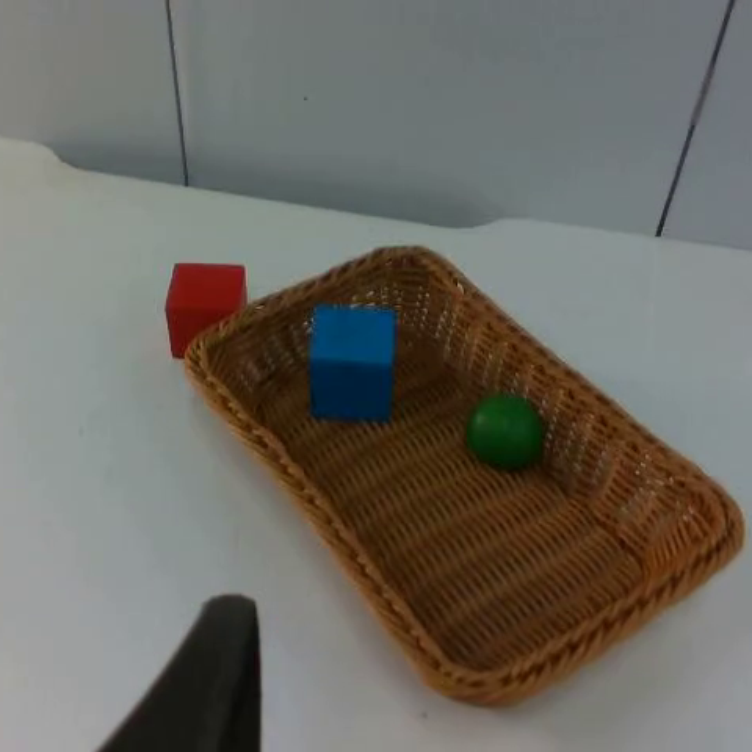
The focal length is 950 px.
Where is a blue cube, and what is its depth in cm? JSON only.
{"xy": [354, 362], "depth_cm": 55.5}
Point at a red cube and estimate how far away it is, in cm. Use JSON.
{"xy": [206, 306], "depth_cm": 62.3}
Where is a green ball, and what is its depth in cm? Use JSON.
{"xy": [506, 433], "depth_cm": 54.6}
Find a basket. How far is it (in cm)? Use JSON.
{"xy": [304, 486], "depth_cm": 49.7}
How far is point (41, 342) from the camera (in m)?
0.674
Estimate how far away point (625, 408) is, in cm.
61.5
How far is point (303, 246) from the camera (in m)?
0.744
